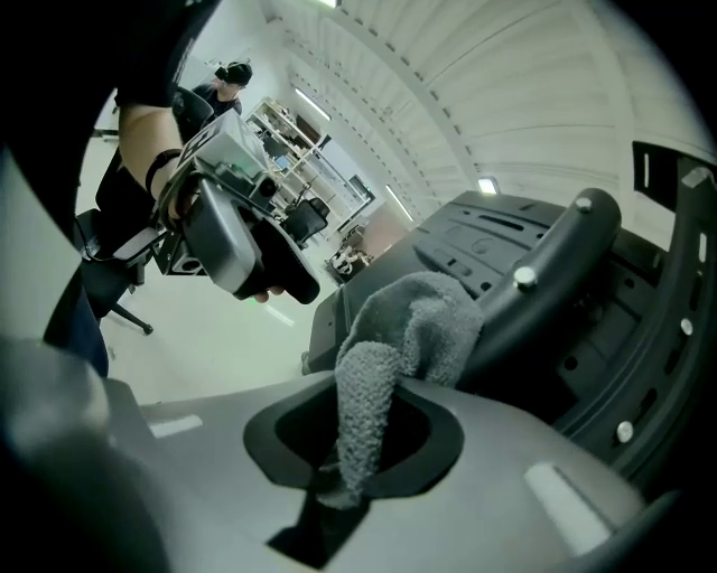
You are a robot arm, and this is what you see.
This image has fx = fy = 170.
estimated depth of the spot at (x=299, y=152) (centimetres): 361.2
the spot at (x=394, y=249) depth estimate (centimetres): 55.8
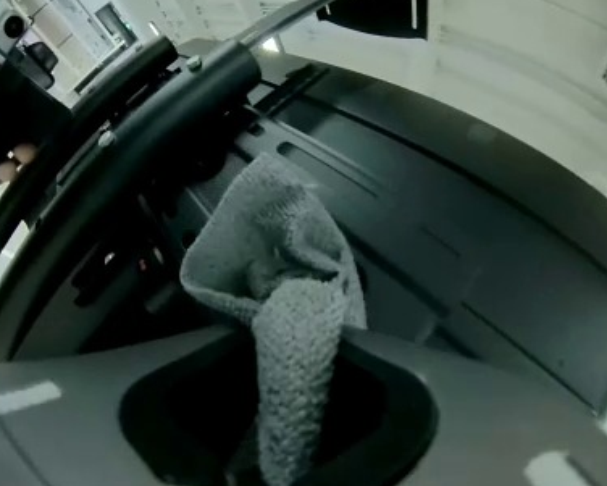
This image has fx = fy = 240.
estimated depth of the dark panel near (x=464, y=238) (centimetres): 19.3
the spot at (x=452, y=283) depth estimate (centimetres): 11.3
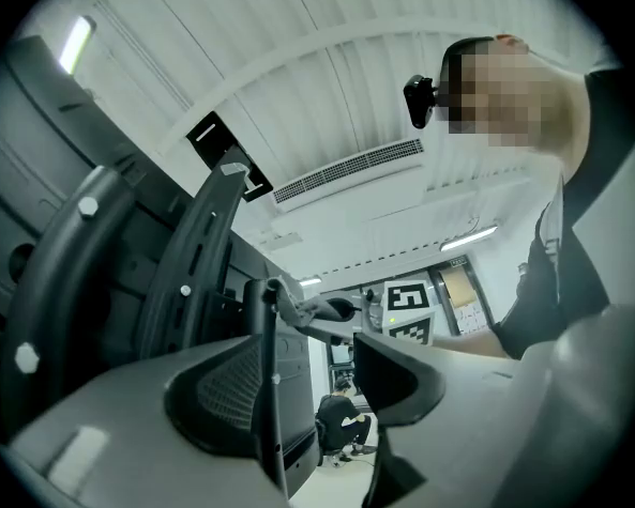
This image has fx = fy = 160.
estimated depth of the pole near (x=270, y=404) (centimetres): 14.6
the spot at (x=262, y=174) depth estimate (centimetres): 40.8
